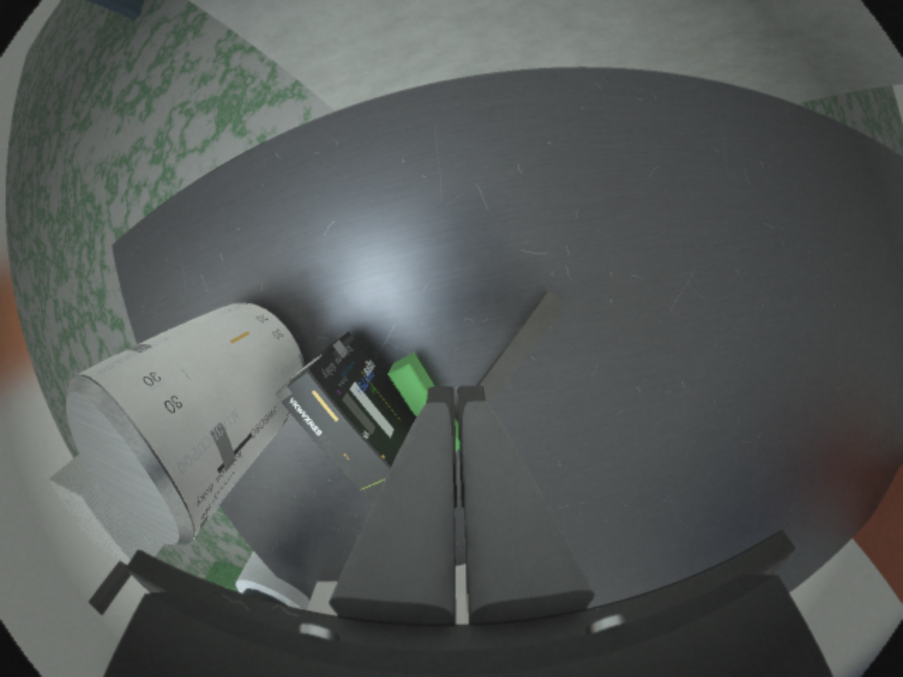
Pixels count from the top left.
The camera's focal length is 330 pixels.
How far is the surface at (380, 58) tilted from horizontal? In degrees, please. 90°
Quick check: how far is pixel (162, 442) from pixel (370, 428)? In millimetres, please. 81 mm
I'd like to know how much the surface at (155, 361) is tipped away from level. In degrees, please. 90°
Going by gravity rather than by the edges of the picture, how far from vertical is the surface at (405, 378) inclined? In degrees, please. 89°
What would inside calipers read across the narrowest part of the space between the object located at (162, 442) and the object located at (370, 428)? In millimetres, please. 9 mm
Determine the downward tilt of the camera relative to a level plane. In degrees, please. 72°
